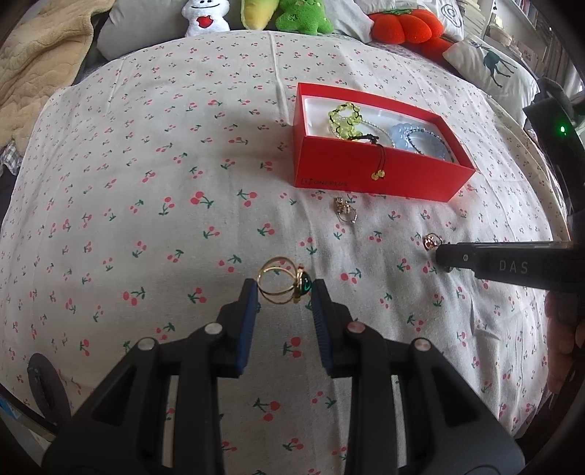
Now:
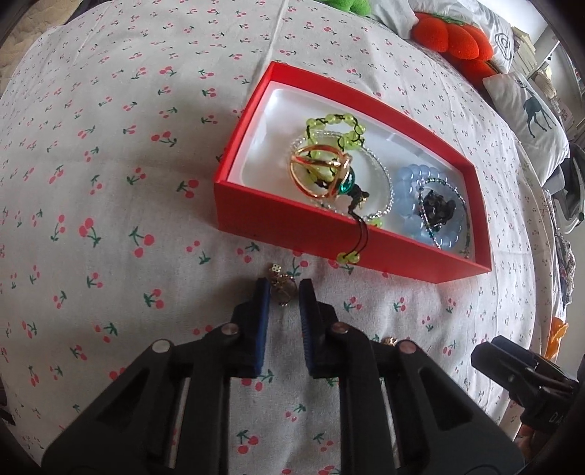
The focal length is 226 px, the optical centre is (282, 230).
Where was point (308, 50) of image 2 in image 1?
[304, 74]
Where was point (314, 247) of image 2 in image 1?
[356, 182]
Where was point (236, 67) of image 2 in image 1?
[263, 94]
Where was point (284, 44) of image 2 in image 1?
[285, 73]
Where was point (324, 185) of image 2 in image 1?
[353, 139]
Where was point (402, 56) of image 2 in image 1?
[370, 59]
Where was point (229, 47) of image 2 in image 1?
[248, 82]
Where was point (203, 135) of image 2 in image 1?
[264, 136]
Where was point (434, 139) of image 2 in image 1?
[407, 106]
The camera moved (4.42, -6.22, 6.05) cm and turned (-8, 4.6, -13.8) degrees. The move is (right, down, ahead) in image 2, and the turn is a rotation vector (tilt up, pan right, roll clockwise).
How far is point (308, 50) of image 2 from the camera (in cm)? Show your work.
In image 1: (304, 74)
Lens distortion: too large to triangulate
Depth ≈ 20.0 cm
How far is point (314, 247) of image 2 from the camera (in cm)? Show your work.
In image 1: (356, 182)
Lens distortion: small
With the camera's turn undone = (356, 182) rotated by (8, -4.6, 13.8) degrees = (352, 167)
Disparity in y = 167 − 247 = -80 px
Pixels from centre = 167 − 230 = -63 px
Depth = (focal length × move down − pixels from centre × move ahead) ÷ disparity = (226 × (-6.22) − (-63) × 6.05) ÷ (-80) = (-1405.72 − (-381.15)) ÷ (-80) = -1024.57 ÷ (-80) = 12.8 cm
